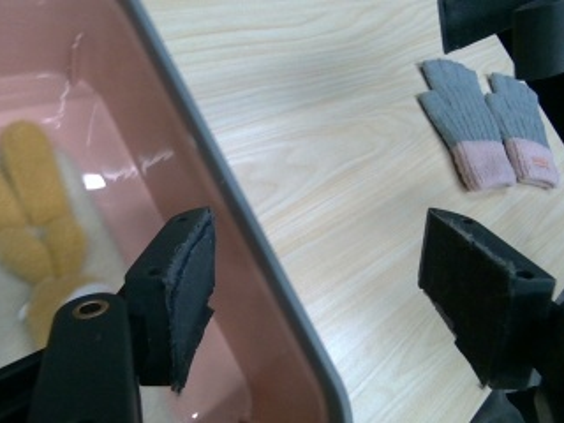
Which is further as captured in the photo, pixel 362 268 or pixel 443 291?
pixel 362 268

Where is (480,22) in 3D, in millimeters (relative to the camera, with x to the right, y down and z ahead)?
(85, -81, 162)

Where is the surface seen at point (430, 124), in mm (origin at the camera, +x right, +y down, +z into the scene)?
(156, -91, 397)

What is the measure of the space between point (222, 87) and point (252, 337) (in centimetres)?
18.9

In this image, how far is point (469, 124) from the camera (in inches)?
16.03

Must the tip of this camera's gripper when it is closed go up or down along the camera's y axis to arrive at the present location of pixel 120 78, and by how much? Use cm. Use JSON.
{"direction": "up", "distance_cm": 8.1}

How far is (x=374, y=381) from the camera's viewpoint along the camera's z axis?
27.2 centimetres

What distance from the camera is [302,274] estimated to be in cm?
27.3

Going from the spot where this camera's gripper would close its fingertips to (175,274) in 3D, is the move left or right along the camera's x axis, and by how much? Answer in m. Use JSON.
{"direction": "left", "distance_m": 0.031}

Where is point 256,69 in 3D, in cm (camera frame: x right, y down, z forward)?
(-2.1, -11.7, 31.5)

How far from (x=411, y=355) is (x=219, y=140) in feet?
0.718

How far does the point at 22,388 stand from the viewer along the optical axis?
0.062 metres

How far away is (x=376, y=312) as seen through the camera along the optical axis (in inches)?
11.47

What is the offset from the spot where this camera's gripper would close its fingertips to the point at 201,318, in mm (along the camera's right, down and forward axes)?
(-30, 18, -22)

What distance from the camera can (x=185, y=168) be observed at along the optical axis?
0.190m

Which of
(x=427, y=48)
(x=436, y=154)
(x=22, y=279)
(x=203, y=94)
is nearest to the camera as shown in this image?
(x=22, y=279)

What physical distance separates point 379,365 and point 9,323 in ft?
0.754

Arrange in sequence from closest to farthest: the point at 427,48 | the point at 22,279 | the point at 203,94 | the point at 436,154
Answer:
the point at 22,279, the point at 203,94, the point at 436,154, the point at 427,48

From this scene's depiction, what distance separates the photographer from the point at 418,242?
33.6 centimetres

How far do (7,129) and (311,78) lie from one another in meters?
0.232

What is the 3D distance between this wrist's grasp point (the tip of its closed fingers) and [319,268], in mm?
172

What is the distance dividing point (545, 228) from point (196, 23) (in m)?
0.429

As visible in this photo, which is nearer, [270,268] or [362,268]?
[270,268]

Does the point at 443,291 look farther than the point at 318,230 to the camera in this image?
No

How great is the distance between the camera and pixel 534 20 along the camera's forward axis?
11.7 cm

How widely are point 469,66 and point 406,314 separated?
338mm

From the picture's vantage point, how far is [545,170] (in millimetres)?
441
